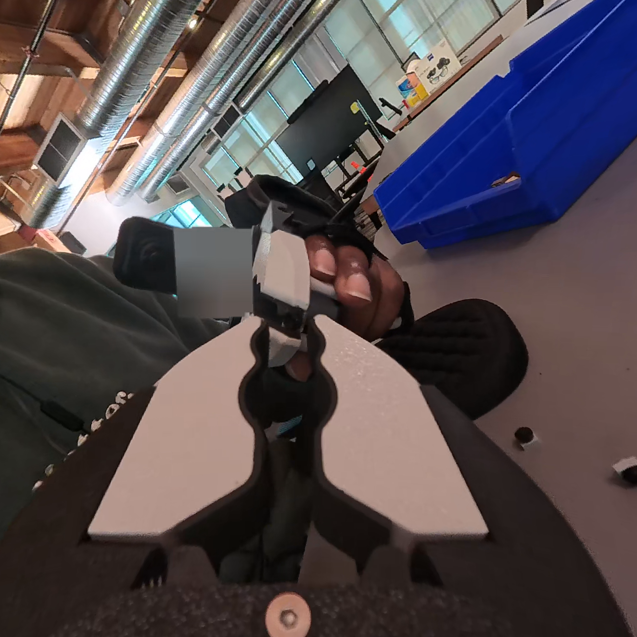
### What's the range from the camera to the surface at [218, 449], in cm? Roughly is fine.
approx. 7 cm

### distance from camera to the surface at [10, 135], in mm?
approx. 3774 mm

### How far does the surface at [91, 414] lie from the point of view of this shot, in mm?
approx. 253 mm

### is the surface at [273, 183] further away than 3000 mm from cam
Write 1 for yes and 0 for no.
0

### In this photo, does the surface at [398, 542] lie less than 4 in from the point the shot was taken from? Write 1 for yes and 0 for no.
1

